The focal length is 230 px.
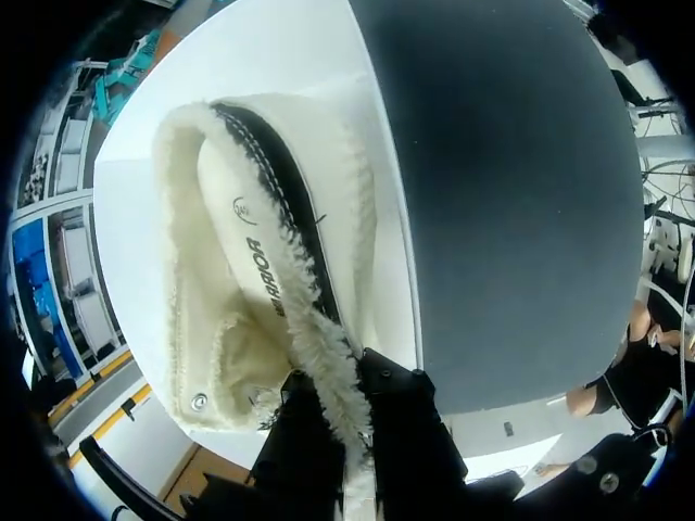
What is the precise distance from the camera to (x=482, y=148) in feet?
0.539

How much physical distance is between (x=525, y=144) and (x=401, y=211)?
14.6cm

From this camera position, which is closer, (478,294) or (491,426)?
(478,294)

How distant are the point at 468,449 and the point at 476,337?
60.4 centimetres

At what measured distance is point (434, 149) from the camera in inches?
6.86

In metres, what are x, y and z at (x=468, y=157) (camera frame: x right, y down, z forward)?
(0.097, -0.100, 0.170)

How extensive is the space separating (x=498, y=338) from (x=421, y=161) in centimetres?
19.9

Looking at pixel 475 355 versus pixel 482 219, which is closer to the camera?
pixel 482 219

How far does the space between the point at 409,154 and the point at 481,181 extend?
0.069 m

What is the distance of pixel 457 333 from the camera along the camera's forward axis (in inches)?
8.61

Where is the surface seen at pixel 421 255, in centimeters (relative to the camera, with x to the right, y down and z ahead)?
(5.6, -1.3, 20.3)

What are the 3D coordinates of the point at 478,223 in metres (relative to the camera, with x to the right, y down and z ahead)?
(0.107, -0.043, 0.185)

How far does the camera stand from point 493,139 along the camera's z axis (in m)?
0.159

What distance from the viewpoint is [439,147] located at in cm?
17.3

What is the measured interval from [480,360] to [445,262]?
128 mm

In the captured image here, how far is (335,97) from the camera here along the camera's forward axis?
0.565 ft

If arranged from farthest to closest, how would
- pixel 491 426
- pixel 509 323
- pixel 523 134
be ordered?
pixel 491 426 > pixel 509 323 > pixel 523 134

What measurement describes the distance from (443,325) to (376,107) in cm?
22.0

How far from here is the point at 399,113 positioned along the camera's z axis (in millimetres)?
170

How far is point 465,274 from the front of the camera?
0.658ft

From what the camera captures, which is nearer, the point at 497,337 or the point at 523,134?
the point at 523,134

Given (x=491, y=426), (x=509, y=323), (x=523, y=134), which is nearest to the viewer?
(x=523, y=134)

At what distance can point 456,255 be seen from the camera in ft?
0.647
